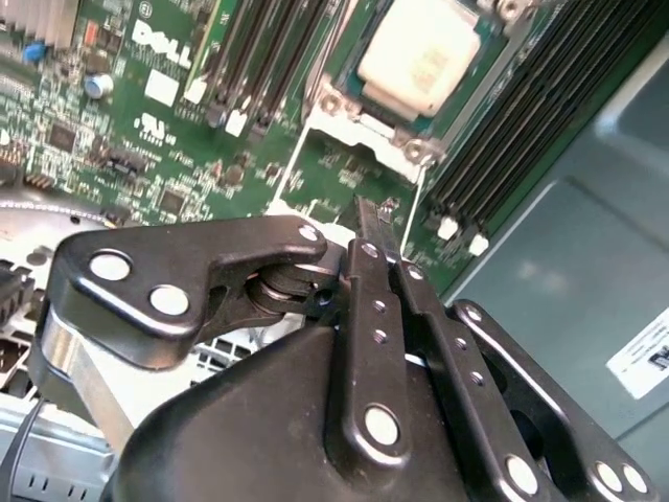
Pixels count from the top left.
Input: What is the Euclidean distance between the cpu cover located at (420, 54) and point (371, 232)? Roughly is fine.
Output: approx. 0.09 meters
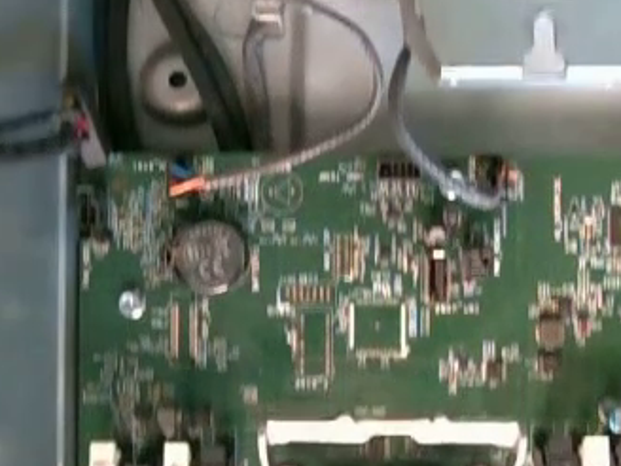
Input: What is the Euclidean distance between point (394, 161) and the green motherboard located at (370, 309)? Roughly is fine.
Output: approx. 0.04 meters
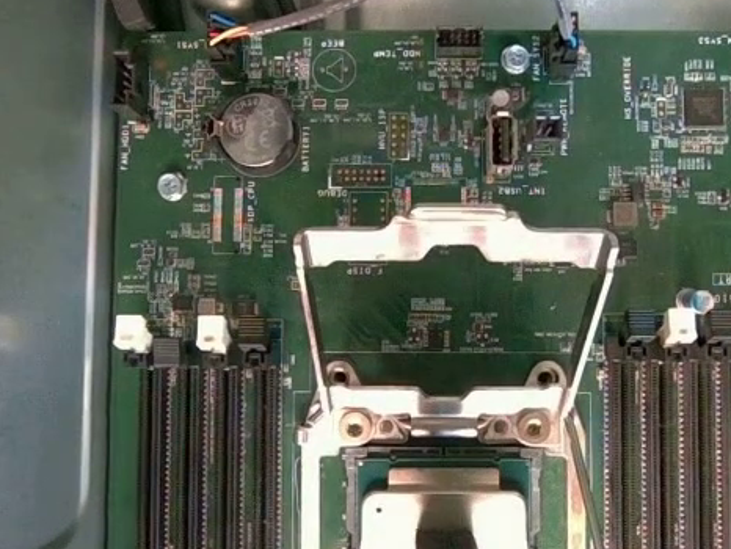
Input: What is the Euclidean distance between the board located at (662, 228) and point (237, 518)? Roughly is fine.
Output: approx. 0.14 meters
